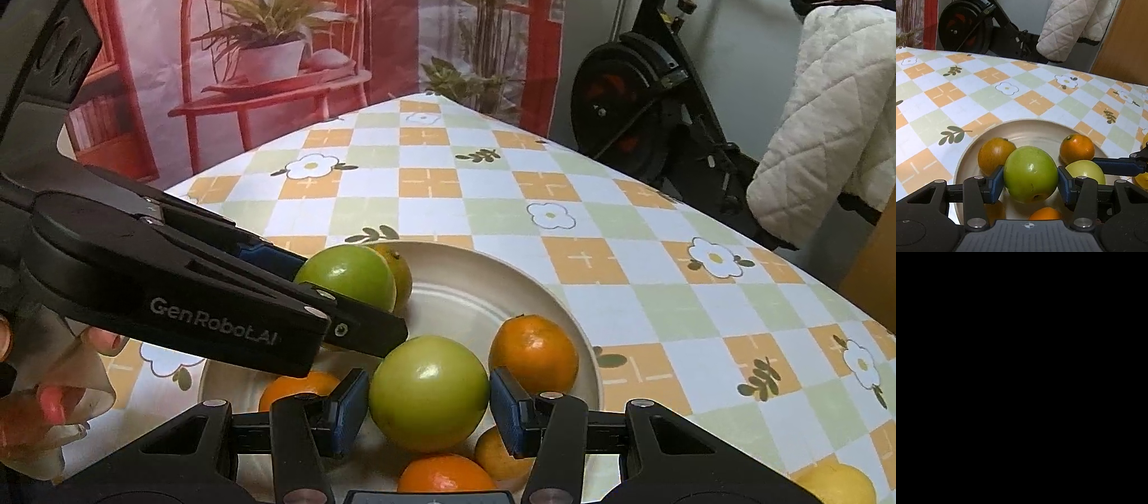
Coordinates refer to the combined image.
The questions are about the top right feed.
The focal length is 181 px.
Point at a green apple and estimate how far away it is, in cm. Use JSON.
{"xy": [1031, 171], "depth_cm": 13.0}
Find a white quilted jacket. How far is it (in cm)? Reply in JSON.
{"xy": [1077, 14], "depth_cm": 64.4}
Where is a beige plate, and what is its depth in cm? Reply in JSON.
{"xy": [1024, 127], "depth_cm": 23.8}
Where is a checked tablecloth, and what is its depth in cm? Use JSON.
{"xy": [937, 108], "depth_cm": 25.2}
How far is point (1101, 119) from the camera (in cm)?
33.8
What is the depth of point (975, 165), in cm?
18.7
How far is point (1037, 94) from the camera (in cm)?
34.2
